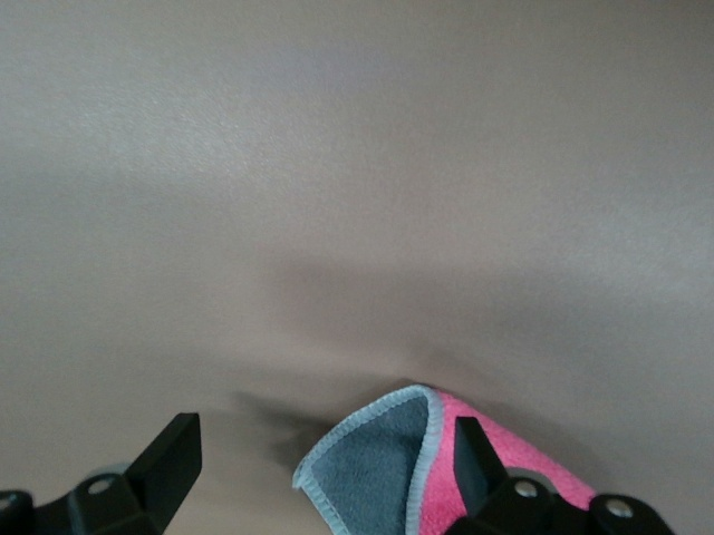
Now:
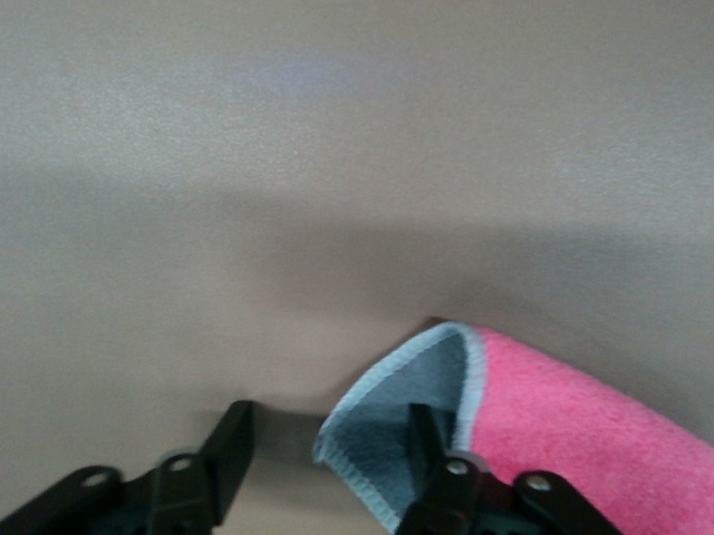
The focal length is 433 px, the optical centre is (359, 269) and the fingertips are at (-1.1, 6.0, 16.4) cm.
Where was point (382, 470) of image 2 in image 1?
[348, 503]
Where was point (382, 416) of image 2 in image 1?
[354, 456]
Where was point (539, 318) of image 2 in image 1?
[492, 387]
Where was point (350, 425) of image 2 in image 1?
[326, 461]
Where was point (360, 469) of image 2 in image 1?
[331, 500]
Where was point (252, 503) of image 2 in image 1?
[234, 501]
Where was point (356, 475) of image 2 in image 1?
[327, 504]
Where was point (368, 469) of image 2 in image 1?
[337, 501]
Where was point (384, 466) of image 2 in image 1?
[351, 500]
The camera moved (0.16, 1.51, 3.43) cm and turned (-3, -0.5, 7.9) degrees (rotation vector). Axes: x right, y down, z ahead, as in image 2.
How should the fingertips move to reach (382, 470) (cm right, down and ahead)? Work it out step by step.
Same point in image 1: (348, 503)
Lens distortion: small
Corrected for the turn = (348, 503) rotated by (3, 0.5, -7.9) degrees = (382, 474)
Parallax in y = 474 - 470 = 4 px, too small to triangulate
Estimated depth: about 14.6 cm
Right of the camera = (x - centre x) * depth / focal length = (382 - 359) * 14.6 / 433 = 0.8 cm
Down from the camera = (y - centre y) * depth / focal length = (470 - 269) * 14.6 / 433 = 6.8 cm
From the fingertips = (right, down, depth) - fingertips = (0.8, 6.8, 14.6) - (-1.1, 6.0, 16.4) = (1.9, 0.8, -1.8) cm
Would closing now pinch that exact spot? yes
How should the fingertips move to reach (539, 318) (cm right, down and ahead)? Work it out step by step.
Same point in image 1: (492, 387)
Lens distortion: small
Corrected for the turn = (492, 387) rotated by (3, 0.5, -7.9) degrees = (508, 344)
Parallax in x = 508 - 539 = -31 px
Pixels from centre = 508 - 359 = 149 px
Depth = (focal length * move right - pixels from centre * move ahead) / parallax = (433 * 0.16 - 149 * 3.43) / (-31) = (69.28 - 511.07) / (-31) = -441.79 / (-31) = 14.3 cm
Right of the camera = (x - centre x) * depth / focal length = (539 - 359) * 14.3 / 433 = 5.9 cm
Down from the camera = (y - centre y) * depth / focal length = (318 - 269) * 14.3 / 433 = 1.6 cm
From the fingertips = (right, down, depth) - fingertips = (5.9, 1.6, 14.3) - (-1.1, 6.0, 16.4) = (7.0, -4.4, -2.1) cm
Would closing now pinch that exact spot? no
